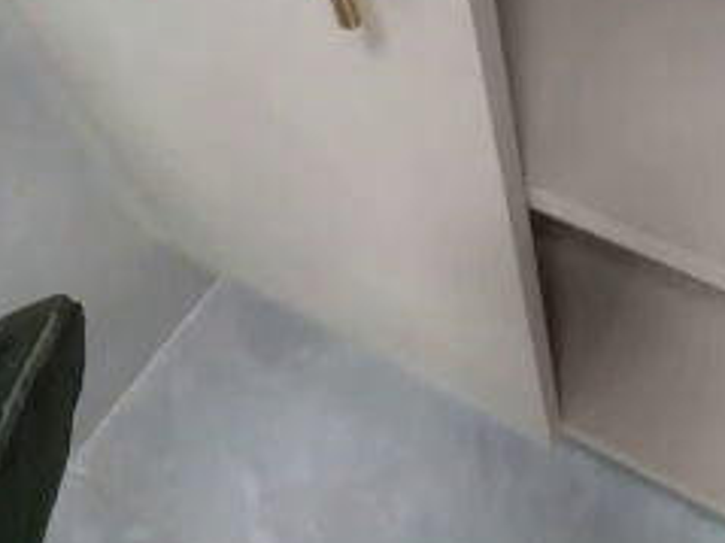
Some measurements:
Q: the depth at the point at (147, 353)?
A: 102.3 centimetres
Q: Could you figure out which of the point at (386, 241) and the point at (656, 141) is farther away?
A: the point at (386, 241)
Q: What is the depth value of the point at (408, 19)?
A: 43.8 centimetres
